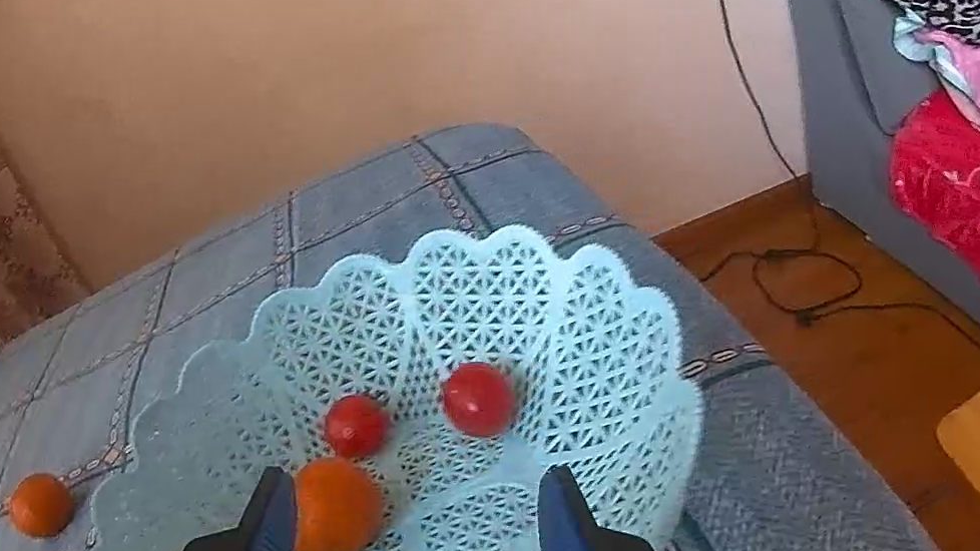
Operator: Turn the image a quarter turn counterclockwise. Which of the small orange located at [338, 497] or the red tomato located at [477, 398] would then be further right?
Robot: The small orange
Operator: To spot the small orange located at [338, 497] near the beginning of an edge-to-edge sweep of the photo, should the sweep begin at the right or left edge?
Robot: Left
